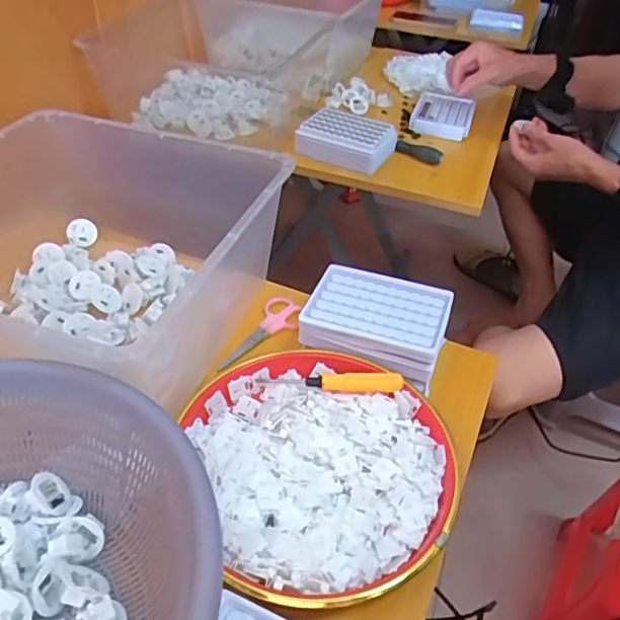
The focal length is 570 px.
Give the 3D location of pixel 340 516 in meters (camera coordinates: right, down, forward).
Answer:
(0.022, 0.150, 0.412)

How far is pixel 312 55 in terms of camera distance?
0.99 meters

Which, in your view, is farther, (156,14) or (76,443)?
(156,14)

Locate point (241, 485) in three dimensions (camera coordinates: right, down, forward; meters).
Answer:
(-0.051, 0.130, 0.421)

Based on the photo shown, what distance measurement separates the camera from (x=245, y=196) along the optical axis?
0.61 m

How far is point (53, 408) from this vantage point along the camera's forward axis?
1.273ft

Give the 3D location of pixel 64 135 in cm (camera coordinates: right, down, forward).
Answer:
(-26.4, -18.8, 61.0)

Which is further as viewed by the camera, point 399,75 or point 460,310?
point 460,310

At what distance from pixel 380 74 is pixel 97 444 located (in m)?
0.89

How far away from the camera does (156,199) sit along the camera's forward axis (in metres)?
0.64

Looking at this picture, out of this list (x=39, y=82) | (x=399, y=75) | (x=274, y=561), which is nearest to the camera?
(x=274, y=561)

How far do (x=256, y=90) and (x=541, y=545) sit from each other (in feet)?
2.89

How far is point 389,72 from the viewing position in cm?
104.6

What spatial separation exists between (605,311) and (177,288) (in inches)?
23.62

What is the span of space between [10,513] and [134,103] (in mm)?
666

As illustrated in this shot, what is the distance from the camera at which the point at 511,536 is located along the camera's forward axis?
958mm

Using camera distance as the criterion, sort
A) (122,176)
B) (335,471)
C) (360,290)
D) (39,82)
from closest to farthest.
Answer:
(335,471)
(360,290)
(122,176)
(39,82)

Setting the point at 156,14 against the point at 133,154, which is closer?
the point at 133,154

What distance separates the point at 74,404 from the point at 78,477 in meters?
0.06

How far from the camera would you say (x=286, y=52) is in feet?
3.33

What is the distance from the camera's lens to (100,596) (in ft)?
1.18

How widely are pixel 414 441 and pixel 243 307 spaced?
24.8 centimetres

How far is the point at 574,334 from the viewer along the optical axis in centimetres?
80.3
